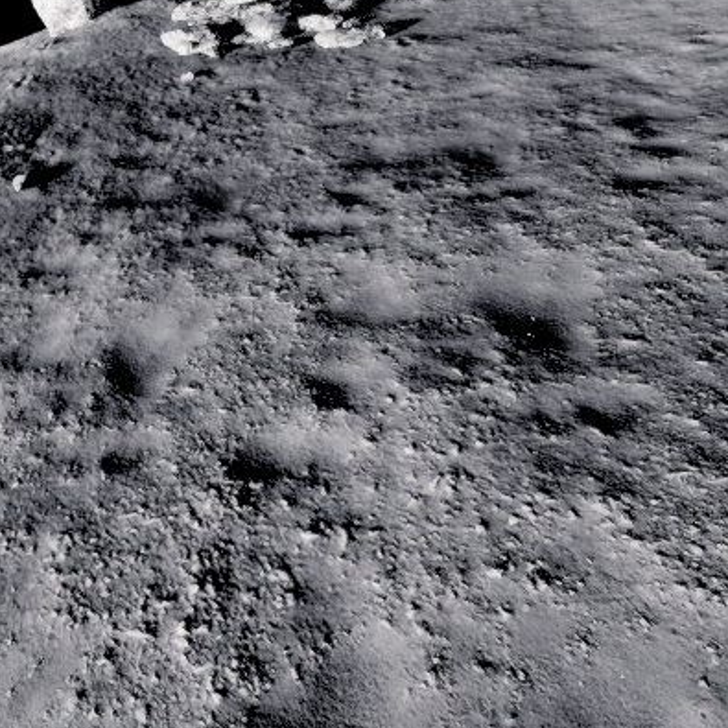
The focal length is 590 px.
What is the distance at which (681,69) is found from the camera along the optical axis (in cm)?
1015

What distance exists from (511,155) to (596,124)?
150 centimetres

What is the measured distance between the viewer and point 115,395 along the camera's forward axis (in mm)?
6067

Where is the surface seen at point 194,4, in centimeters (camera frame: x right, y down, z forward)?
(-550, -1158, 1939)

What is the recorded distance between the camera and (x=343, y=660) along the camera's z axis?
3.48 meters

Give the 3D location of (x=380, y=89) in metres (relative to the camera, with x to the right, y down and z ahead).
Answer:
(0.32, -5.55, 12.23)

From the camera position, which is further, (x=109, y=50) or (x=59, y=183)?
(x=109, y=50)

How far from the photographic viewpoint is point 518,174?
27.0ft

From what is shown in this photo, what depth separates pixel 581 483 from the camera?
164 inches

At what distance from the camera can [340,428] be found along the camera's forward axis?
5.05 meters

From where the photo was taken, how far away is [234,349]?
6.32m

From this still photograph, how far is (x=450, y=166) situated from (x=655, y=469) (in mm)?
5976

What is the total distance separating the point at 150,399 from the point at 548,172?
5920mm

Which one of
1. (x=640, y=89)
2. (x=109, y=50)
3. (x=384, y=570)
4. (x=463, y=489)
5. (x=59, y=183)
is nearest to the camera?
(x=384, y=570)

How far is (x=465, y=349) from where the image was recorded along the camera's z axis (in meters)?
5.61

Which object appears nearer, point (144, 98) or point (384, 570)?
point (384, 570)

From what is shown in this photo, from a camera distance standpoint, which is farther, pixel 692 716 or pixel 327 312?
pixel 327 312

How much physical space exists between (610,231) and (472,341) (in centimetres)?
236

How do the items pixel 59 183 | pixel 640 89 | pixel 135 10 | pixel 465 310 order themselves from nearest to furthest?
pixel 465 310, pixel 640 89, pixel 59 183, pixel 135 10

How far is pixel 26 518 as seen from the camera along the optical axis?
4.91m

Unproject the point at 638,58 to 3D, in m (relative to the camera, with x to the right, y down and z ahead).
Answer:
(4.92, -5.47, 10.98)

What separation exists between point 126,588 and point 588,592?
3.16 metres

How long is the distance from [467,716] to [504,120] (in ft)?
29.9
